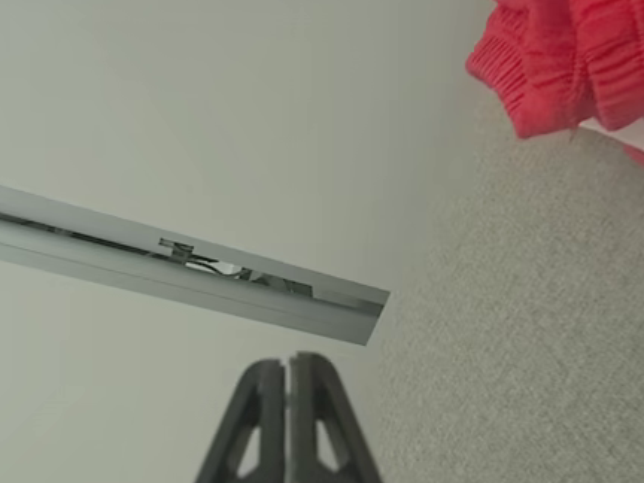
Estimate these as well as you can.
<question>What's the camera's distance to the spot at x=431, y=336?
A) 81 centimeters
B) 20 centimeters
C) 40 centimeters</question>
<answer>C</answer>
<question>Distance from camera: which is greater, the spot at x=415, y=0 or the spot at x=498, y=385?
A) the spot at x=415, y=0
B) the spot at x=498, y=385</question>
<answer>A</answer>
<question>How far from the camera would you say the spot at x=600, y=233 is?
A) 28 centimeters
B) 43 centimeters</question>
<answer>A</answer>
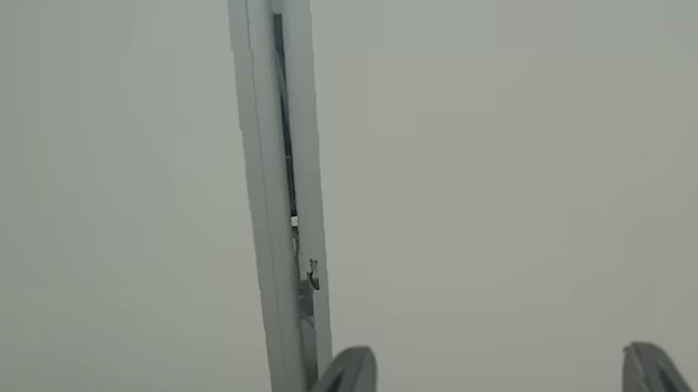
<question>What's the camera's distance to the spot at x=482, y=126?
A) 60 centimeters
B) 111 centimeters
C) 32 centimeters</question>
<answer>A</answer>
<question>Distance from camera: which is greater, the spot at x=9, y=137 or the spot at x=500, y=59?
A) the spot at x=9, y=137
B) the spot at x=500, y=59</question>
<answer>A</answer>
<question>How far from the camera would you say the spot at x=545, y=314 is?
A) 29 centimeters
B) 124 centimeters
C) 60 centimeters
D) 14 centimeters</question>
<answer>C</answer>
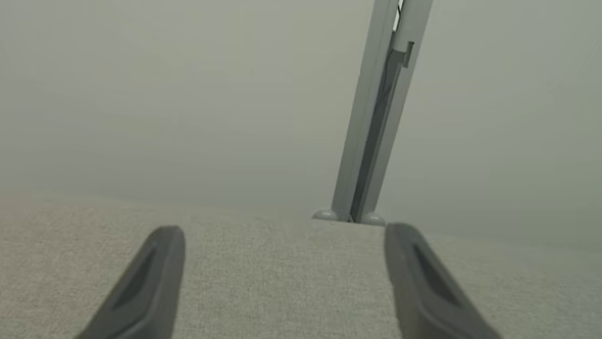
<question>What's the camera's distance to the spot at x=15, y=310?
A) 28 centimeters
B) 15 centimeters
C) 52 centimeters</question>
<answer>A</answer>
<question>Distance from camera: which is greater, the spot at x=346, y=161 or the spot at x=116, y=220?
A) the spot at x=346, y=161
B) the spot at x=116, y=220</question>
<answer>A</answer>
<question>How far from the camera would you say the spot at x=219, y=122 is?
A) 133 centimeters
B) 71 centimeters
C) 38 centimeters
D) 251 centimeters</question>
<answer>B</answer>
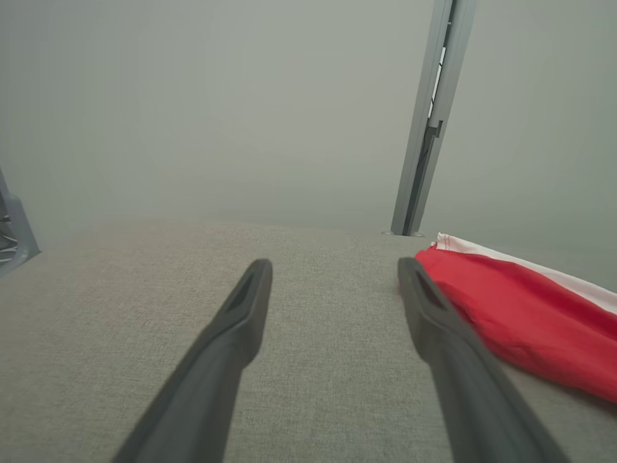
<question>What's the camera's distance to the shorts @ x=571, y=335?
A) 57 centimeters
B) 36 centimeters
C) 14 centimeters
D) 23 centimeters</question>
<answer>D</answer>
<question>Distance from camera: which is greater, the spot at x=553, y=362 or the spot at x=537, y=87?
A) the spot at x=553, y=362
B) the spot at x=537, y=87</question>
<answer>B</answer>
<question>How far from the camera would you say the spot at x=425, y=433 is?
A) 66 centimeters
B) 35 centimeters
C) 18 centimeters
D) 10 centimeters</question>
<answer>C</answer>
